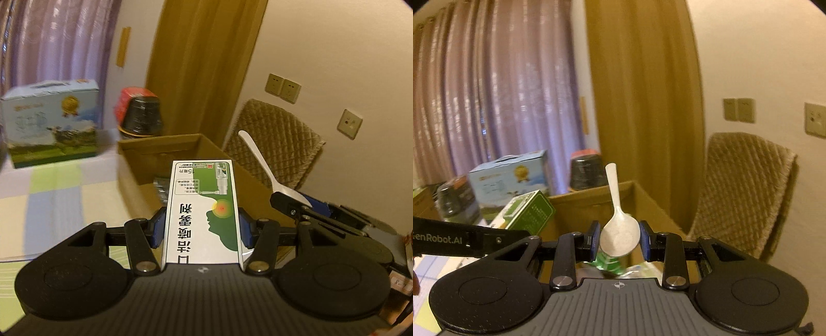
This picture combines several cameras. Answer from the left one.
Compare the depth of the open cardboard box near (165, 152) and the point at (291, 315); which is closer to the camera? The point at (291, 315)
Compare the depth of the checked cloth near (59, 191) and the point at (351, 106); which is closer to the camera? The checked cloth near (59, 191)
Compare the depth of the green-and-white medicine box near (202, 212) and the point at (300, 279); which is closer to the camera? The point at (300, 279)
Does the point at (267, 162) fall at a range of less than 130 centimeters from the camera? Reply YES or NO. YES
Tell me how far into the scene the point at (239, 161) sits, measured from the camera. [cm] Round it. 91 centimeters
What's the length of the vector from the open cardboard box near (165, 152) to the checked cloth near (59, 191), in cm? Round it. 28 centimeters
